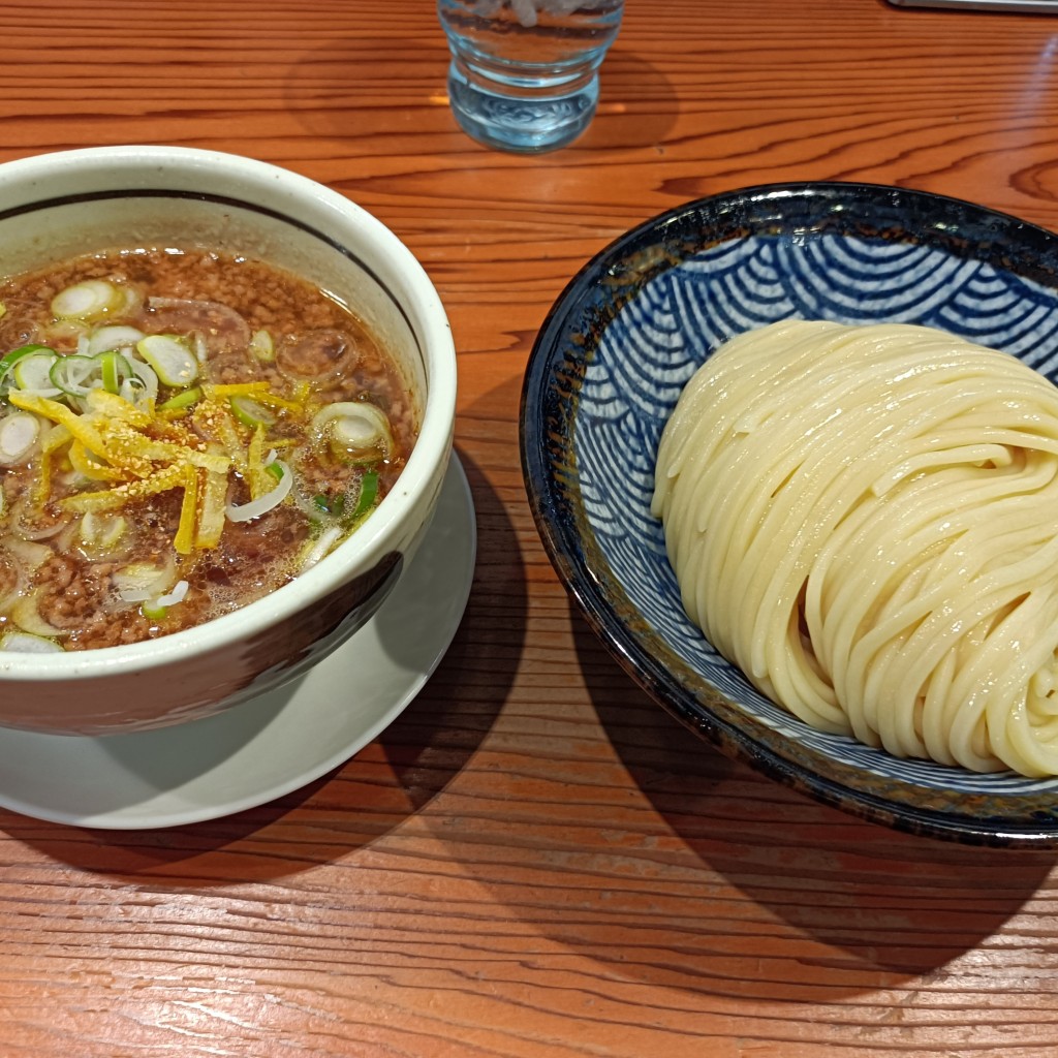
[request] What depth does the camera see the chopped green onion at 355,431 at?
[reply] Roughly 15.0 inches.
[request] Does the gap between the lens and the point at 18,369 exceed 40 inches? Return a boolean.
[reply] False
[request] From this vantage point, how far off is the sliced scallion at 88,300?
[reply] Roughly 15.8 inches.
[request] How far is the point at 765,585 from where the picture was taken?
[reply] Roughly 15.6 inches.
